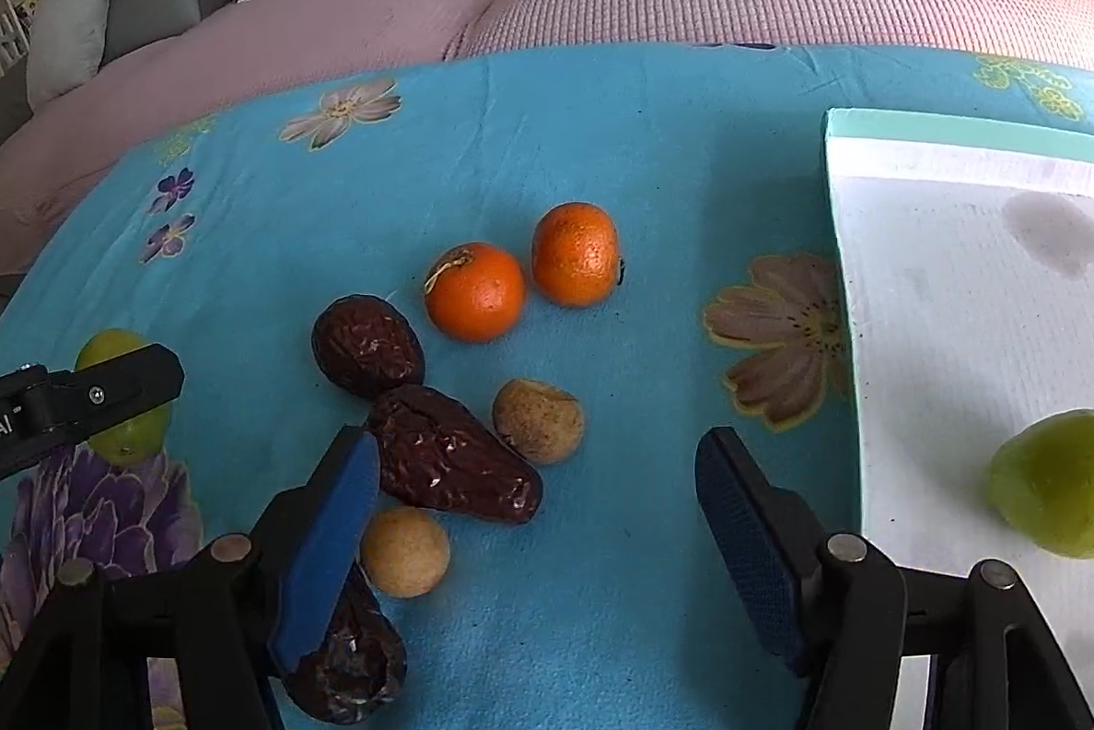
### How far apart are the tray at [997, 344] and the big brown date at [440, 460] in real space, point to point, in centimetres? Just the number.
18.1

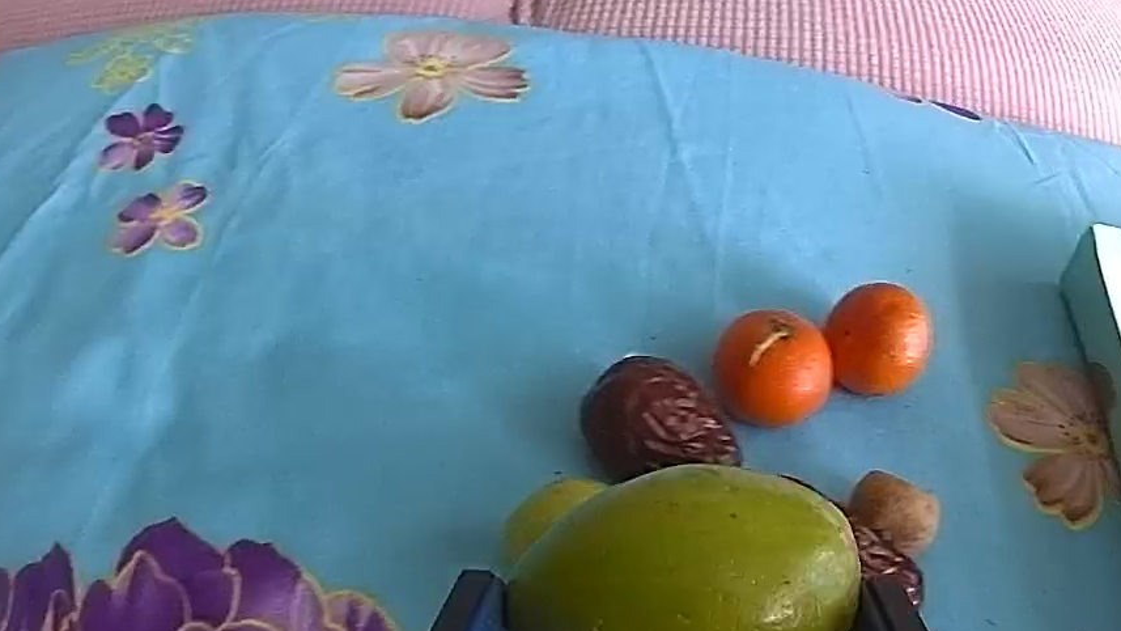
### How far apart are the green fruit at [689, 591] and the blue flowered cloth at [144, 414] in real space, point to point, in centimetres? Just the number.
19.1

